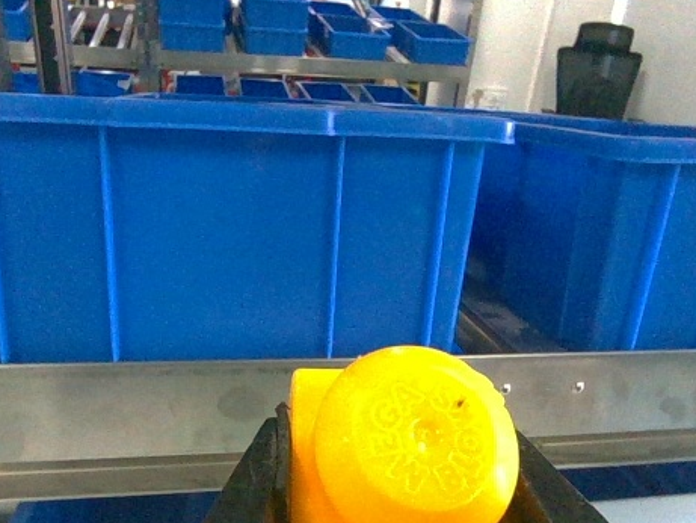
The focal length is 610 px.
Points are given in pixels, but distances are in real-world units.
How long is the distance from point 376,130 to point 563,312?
0.23 metres

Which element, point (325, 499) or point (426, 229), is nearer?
point (325, 499)

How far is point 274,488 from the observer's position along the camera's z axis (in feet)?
0.25

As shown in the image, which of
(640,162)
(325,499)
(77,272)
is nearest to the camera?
(325,499)

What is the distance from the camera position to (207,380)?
37.3 centimetres

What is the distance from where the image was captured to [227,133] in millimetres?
340

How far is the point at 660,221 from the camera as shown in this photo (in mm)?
425

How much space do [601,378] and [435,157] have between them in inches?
8.39

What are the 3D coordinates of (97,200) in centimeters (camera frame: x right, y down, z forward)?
(-14.1, -3.4, 33.9)

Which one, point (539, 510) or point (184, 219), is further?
point (184, 219)

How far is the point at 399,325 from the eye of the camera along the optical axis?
40.1 cm

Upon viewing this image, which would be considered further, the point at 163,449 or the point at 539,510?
the point at 163,449

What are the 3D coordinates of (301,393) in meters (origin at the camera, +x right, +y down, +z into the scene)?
(-0.007, 0.020, 0.090)

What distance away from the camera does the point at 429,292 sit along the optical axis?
1.298ft

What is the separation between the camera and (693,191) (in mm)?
424

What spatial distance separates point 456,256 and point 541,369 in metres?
0.11

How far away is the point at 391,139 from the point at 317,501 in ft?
1.00

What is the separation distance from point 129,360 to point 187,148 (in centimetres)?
13.6

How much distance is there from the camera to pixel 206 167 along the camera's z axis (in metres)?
0.34

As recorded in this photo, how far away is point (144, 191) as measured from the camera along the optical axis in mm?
343

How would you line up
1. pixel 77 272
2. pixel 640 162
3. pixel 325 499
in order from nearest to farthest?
pixel 325 499, pixel 77 272, pixel 640 162

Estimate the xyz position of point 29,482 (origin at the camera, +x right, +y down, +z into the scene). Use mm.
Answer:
(-208, 144, 376)

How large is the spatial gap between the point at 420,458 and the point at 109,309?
1.055ft
